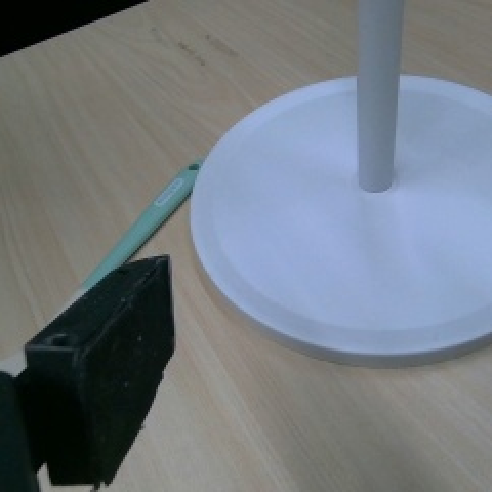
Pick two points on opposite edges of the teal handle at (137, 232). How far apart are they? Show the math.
Physical size ≈ 10.0 cm
Opposite edges: (83, 290), (200, 166)
Size in the image = √((200 - 83)² + (290 - 166)²) = 170 px
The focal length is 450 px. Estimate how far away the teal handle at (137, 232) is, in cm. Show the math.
Distance = focal length × physical size / size in the image = 450 × 10.0 / 170 = 26.5 cm
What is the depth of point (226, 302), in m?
0.217
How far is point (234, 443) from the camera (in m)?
0.181
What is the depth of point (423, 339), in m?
0.189
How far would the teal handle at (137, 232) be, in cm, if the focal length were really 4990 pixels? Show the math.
Distance = focal length × physical size / size in the image = 4990 × 10.0 / 170 = 293.5 cm
